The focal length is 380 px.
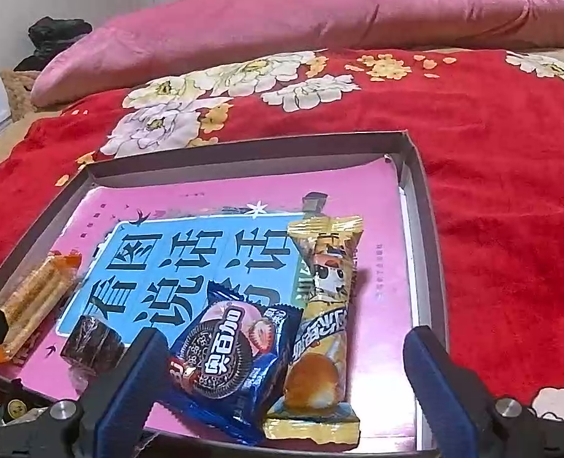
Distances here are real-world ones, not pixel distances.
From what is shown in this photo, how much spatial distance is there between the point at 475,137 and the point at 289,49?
1.289 feet

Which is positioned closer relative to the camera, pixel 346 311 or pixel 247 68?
pixel 346 311

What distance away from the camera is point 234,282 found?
22.4 cm

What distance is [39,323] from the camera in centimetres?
21.5

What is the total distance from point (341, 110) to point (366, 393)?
26.7cm

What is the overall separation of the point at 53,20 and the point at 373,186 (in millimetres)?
2414

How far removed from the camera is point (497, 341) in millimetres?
158

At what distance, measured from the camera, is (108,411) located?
0.07 m

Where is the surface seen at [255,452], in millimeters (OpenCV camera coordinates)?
(-10, 81, 120)

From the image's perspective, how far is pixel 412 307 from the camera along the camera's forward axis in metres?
0.18

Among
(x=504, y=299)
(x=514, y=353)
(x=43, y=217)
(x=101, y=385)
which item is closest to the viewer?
(x=101, y=385)

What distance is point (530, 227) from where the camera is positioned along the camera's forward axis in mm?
194

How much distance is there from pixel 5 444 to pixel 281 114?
0.35 metres

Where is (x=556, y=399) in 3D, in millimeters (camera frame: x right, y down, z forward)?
(119, 74, 119)

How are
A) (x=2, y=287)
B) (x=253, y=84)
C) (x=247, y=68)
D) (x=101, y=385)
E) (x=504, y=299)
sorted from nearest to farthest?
(x=101, y=385)
(x=504, y=299)
(x=2, y=287)
(x=253, y=84)
(x=247, y=68)

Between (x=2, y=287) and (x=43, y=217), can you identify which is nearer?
(x=2, y=287)

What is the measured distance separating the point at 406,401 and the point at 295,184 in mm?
184

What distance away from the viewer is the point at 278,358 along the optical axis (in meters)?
0.15

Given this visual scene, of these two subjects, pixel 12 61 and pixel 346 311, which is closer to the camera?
pixel 346 311

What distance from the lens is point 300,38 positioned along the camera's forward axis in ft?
1.85

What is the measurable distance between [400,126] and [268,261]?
0.18 metres

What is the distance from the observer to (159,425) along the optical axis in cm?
16.0

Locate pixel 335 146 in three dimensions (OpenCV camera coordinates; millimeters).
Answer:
(41, -64, 285)
